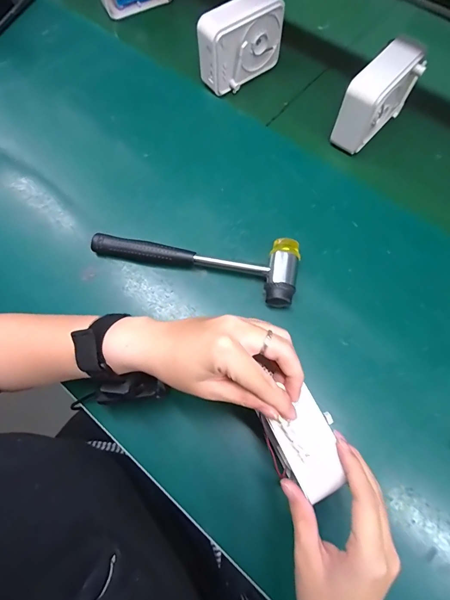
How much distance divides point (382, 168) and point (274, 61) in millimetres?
255

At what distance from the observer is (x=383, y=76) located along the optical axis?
414 mm

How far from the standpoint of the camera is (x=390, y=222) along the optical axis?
435mm

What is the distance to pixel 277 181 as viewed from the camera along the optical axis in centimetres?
45.6

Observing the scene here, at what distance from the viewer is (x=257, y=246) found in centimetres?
42.4

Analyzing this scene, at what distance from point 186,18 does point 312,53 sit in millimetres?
272

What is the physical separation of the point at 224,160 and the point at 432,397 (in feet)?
1.287

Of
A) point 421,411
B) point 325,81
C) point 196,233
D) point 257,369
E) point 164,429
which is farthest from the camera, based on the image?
point 325,81

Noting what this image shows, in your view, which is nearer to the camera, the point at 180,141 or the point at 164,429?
the point at 164,429

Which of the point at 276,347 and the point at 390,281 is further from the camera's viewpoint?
the point at 390,281

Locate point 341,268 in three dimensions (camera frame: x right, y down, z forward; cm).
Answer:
(14.3, -3.9, 40.9)

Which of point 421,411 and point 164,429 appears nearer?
point 421,411

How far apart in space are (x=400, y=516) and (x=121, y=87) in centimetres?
67.1

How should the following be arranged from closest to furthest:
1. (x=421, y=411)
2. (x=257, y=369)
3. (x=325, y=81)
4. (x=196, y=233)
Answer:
(x=257, y=369), (x=421, y=411), (x=196, y=233), (x=325, y=81)

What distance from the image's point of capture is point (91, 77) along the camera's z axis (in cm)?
53.6

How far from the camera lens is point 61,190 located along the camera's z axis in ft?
1.547

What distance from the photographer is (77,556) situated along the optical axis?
0.186 meters

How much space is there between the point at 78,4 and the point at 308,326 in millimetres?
840

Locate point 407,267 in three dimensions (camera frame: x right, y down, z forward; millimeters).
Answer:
(223, -40, 408)

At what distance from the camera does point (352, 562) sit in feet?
0.722

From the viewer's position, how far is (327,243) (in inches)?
16.59

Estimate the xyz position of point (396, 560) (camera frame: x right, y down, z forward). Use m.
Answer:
(0.116, 0.177, 0.226)

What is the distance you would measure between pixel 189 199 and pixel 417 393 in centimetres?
36.3
